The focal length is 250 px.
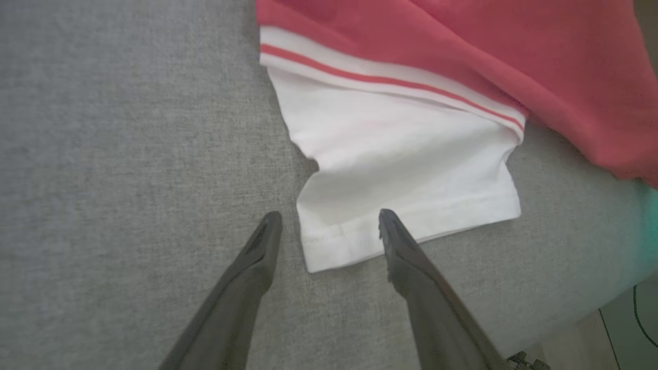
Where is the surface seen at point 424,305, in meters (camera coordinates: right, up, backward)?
(0.026, -0.030, -0.068)

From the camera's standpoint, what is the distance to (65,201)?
0.268 feet

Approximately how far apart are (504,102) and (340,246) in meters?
0.13

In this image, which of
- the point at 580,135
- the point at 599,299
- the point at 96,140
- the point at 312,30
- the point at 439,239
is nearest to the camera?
the point at 96,140

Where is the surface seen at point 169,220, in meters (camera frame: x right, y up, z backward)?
(-0.058, -0.009, -0.091)

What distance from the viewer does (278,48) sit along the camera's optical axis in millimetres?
104

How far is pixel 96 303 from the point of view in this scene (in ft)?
0.26

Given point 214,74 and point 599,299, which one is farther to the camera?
point 599,299

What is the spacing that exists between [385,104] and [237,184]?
0.269 feet

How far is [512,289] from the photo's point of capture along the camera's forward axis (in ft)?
0.48

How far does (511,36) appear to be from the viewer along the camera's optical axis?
5.56 inches

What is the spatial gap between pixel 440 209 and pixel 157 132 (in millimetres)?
134

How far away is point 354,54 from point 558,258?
188mm

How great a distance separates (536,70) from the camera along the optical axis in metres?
0.15

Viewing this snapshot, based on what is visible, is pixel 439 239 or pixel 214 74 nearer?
pixel 214 74

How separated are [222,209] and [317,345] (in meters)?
0.07

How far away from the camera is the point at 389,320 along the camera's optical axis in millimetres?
115

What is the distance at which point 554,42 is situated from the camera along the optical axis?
0.14 metres

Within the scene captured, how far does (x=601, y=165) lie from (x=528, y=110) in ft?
0.35

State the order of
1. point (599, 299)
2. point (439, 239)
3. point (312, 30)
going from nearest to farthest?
point (312, 30) → point (439, 239) → point (599, 299)

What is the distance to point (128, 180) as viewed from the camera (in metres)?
0.09

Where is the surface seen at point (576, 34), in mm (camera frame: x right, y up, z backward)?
(148, 97, -139)

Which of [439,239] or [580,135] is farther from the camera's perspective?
[580,135]
